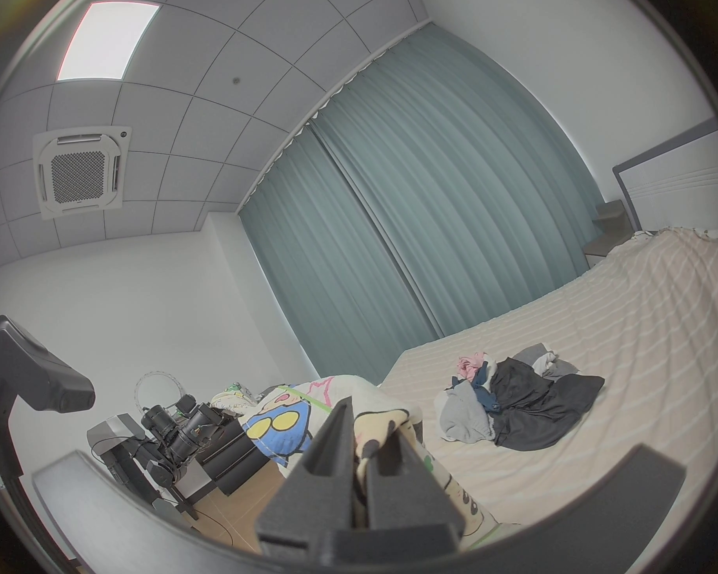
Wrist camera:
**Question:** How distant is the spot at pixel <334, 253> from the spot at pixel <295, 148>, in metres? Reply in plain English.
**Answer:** The distance separating the spot at pixel <295, 148> and the spot at pixel <334, 253> is roughly 1.31 m.

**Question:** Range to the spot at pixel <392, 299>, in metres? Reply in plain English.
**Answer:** The spot at pixel <392, 299> sits 1.82 m from the camera.

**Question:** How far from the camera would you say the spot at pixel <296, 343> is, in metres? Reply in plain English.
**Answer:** Seen from the camera, the spot at pixel <296, 343> lies at a depth of 2.43 m.

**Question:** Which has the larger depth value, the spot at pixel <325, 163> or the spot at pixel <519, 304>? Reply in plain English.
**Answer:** Of the spot at pixel <325, 163> and the spot at pixel <519, 304>, the camera is farther from the spot at pixel <325, 163>.

